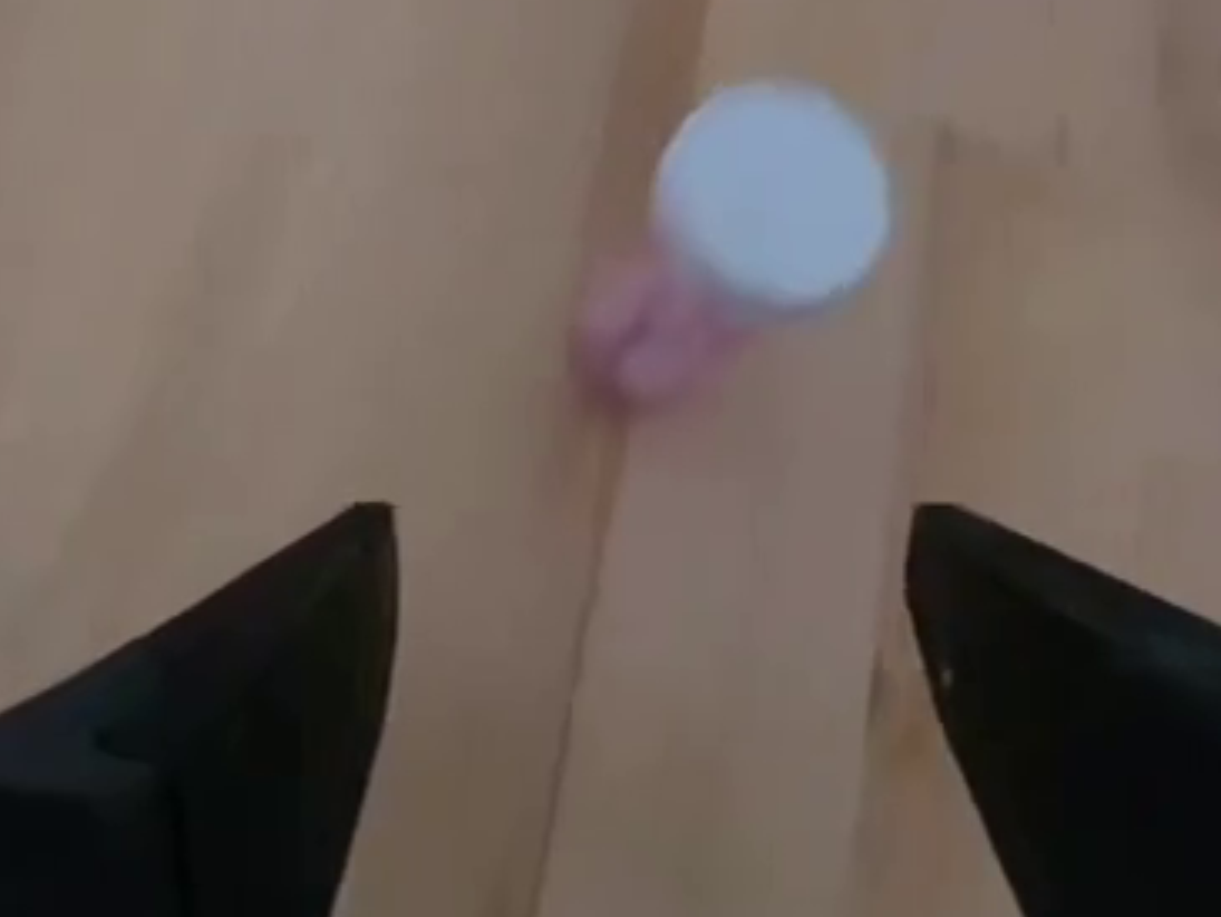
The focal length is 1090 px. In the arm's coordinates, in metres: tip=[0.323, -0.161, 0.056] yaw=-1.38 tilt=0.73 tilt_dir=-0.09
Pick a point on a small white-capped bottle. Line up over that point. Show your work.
Small white-capped bottle: at (774, 179)
Spot straight below the gripper: (538, 629)
Gap right in the picture ~ 0.012 m
Gap up in the picture ~ 0.043 m
Picture right, in the arm's axes = (cos(yaw), sin(yaw)) = (cos(-1.38), sin(-1.38)) = (0.190, -0.982)
Picture up, in the arm's axes = (-sin(yaw), cos(yaw)) = (0.982, 0.190)
Move = gap right * picture right + gap up * picture up = 0.012 * (0.190, -0.982) + 0.043 * (0.982, 0.190) = (0.045, -0.004) m
Target = tip + move = (0.323, -0.161) + (0.045, -0.004) = (0.368, -0.165) m
Distance to move = sqrt(0.045**2 + (-0.004)**2) = 0.045 m
Lined up already (within 0.02 m)? 0.045 >= 0.02, so no
